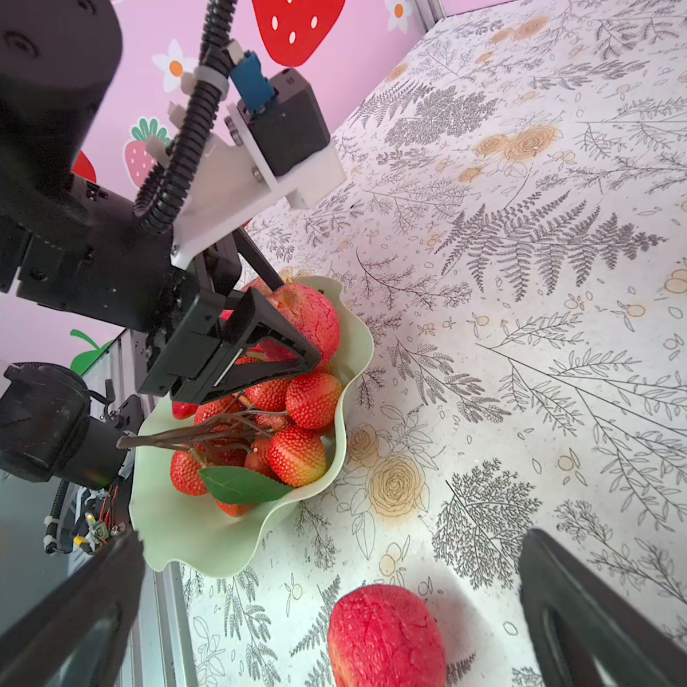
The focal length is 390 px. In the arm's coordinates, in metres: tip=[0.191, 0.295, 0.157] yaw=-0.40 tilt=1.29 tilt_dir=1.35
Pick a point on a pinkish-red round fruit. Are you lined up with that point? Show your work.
Pinkish-red round fruit: pixel (306, 314)
Going straight down, the gripper lands at: (488, 639)
Error right in the picture ≈ -0.045 m
Error up in the picture ≈ 0.150 m
Picture right, in the arm's axes = (cos(yaw), sin(yaw)) = (cos(-0.40), sin(-0.40)) = (0.921, -0.389)
Picture up, in the arm's axes = (-sin(yaw), cos(yaw)) = (0.389, 0.921)
Move = error right · picture right + error up · picture up = -0.045 · (0.921, -0.389) + 0.150 · (0.389, 0.921) = (0.017, 0.156) m
New position = tip + move = (0.191, 0.295) + (0.017, 0.156) = (0.208, 0.451) m
Length of the move = √(0.017² + 0.156²) = 0.157 m
Lined up (within 0.02 m)? 0.157 ≥ 0.02, so no
